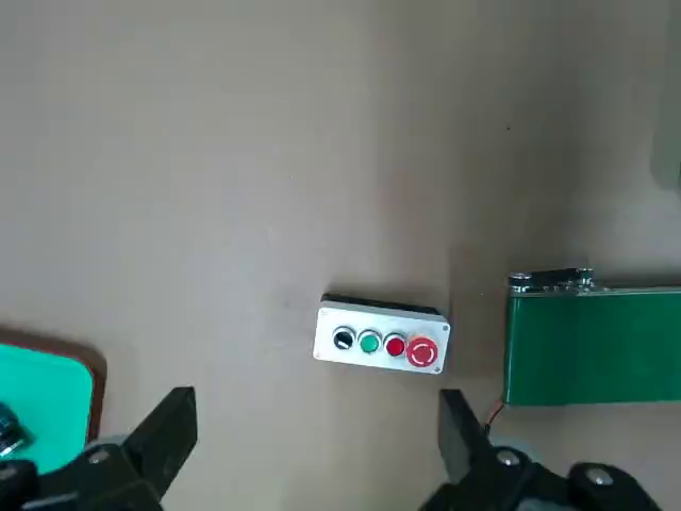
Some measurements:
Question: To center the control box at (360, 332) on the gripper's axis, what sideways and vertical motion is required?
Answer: Right 2.5 centimetres, down 8.7 centimetres

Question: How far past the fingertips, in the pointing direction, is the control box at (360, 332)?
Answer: ~36.4 centimetres

